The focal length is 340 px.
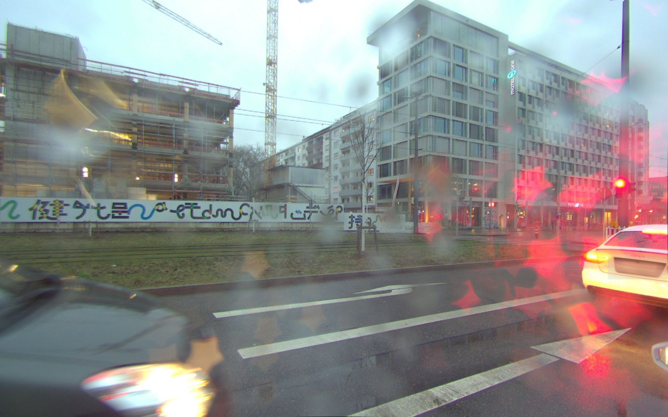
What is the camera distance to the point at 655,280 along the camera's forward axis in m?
4.93

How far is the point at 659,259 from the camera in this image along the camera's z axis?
16.1 ft

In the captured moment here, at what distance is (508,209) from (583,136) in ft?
82.4

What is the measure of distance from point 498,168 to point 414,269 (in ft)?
207

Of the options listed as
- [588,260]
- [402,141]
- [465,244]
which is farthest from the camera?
[402,141]

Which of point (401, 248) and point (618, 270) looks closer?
point (618, 270)

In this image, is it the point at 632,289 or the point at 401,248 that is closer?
the point at 632,289

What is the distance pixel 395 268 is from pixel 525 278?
2960 millimetres

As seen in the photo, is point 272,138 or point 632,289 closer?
point 632,289

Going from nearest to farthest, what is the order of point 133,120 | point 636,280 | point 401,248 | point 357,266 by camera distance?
point 636,280, point 357,266, point 401,248, point 133,120

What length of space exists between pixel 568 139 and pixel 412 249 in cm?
7656

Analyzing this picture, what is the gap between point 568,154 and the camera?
72.7 m

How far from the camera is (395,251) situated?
1308 cm

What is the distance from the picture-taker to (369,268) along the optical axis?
803 centimetres

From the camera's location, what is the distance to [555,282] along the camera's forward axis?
19.0 ft

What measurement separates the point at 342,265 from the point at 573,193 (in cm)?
8141

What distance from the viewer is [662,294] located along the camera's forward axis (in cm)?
481

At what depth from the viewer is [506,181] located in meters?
63.9

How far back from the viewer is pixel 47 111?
3033 cm

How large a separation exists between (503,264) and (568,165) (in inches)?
3045

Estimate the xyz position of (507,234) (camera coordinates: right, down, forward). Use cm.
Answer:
(1280, 169, 2565)

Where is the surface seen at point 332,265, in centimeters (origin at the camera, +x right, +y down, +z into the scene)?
(-11, 131, 856)

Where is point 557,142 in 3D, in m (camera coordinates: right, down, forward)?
(45.23, -13.57, 70.23)
